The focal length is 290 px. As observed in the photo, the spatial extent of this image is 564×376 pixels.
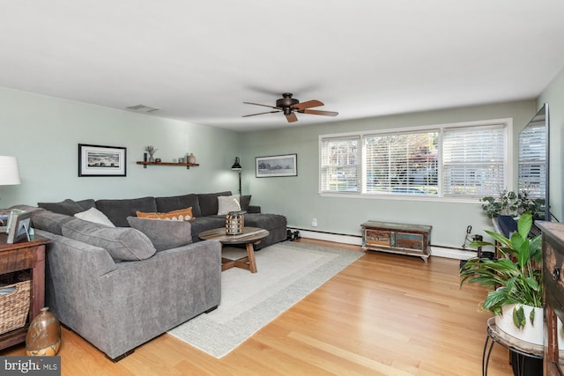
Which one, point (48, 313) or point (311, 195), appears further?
point (311, 195)

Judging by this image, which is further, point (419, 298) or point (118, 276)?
point (419, 298)

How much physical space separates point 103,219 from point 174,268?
1.64 metres

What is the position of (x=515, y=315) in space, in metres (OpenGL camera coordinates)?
(1.12, -0.62, -1.39)

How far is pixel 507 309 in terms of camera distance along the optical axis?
1.47m

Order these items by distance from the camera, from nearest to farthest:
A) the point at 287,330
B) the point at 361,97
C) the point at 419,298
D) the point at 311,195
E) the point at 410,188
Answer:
the point at 287,330, the point at 419,298, the point at 361,97, the point at 410,188, the point at 311,195

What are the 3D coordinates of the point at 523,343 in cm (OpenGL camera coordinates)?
(116, -75, -139)

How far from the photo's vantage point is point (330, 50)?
2.35m

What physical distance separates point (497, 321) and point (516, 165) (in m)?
3.27

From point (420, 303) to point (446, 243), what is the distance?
6.61 ft

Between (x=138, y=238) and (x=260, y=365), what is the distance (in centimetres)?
120

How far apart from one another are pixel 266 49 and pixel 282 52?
14 cm

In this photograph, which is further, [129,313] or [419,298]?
[419,298]

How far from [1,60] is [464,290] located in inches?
195

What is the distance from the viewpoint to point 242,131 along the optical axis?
646cm

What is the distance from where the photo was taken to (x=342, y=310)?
105 inches

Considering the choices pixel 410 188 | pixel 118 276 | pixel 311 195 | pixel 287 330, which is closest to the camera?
pixel 118 276

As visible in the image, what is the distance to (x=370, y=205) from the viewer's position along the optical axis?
5066 millimetres

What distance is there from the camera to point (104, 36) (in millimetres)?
2078

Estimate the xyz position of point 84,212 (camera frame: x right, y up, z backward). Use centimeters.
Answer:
(-218, -27, -319)

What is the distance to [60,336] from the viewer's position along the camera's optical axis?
78.0 inches

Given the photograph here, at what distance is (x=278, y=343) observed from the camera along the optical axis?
214 cm

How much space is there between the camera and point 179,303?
2303 millimetres
